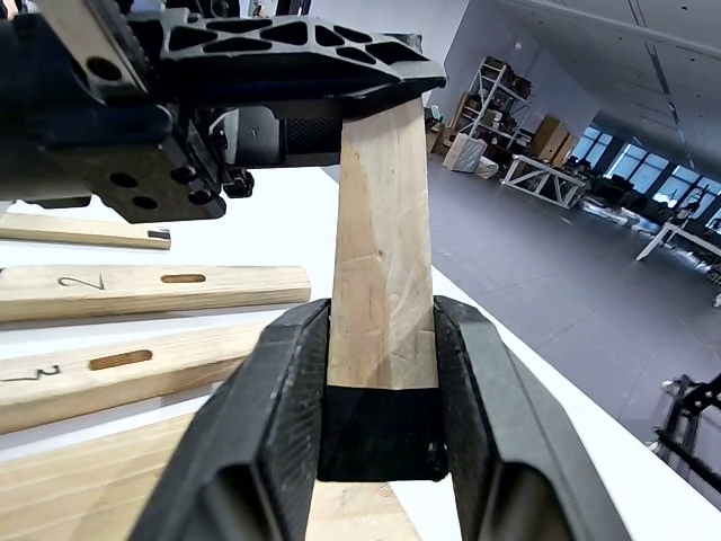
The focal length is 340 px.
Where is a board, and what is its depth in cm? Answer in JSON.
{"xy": [51, 292], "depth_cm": 22.3}
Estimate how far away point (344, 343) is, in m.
0.092
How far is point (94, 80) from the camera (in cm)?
8.9
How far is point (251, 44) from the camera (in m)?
0.102
